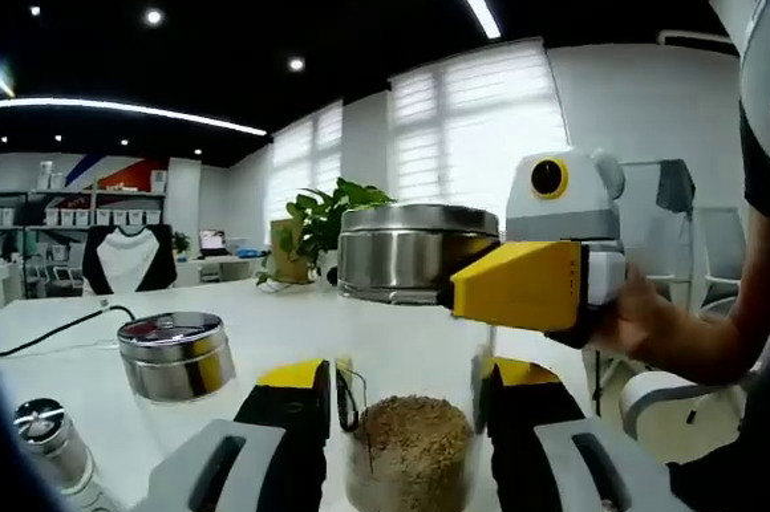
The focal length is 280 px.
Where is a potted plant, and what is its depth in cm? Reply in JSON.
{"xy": [316, 211], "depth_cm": 84.2}
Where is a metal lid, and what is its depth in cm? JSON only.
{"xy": [198, 330], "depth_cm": 8.0}
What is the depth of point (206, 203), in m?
4.18
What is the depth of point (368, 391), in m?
0.08
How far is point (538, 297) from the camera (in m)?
0.06
